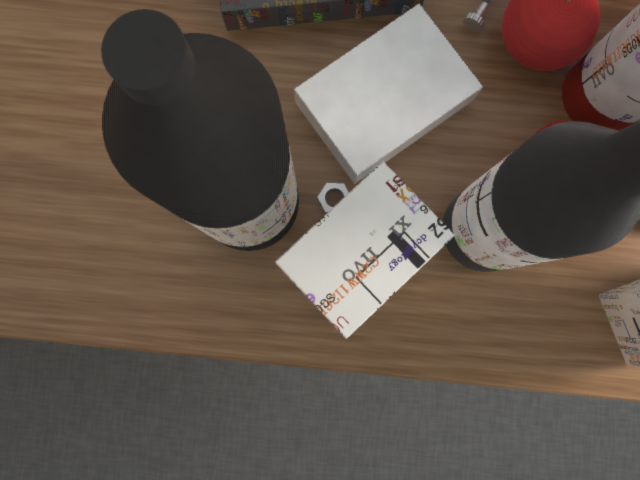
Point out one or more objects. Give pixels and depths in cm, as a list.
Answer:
- bottle (198, 130): 24.2 cm

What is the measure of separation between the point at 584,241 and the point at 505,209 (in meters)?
0.048

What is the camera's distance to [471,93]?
0.490 metres

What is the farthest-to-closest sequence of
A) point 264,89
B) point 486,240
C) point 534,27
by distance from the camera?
point 534,27 > point 486,240 > point 264,89

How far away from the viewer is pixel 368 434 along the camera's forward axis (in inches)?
48.40

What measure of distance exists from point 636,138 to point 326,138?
11.45 inches

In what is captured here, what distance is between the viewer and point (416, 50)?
0.494 m

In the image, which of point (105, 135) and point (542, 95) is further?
point (542, 95)

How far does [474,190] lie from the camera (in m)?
0.416

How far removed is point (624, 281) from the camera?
0.509 metres

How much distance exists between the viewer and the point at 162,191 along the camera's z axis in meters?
0.272

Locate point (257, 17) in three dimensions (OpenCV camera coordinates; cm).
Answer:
(-5.5, -19.6, 51.4)

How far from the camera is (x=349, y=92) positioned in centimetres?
49.0

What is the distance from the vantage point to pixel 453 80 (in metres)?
0.491

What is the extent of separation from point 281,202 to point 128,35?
188 mm

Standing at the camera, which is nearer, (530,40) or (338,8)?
(530,40)

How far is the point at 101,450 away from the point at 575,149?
47.52 inches

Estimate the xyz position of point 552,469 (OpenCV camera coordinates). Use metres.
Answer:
(0.487, 0.480, 1.222)
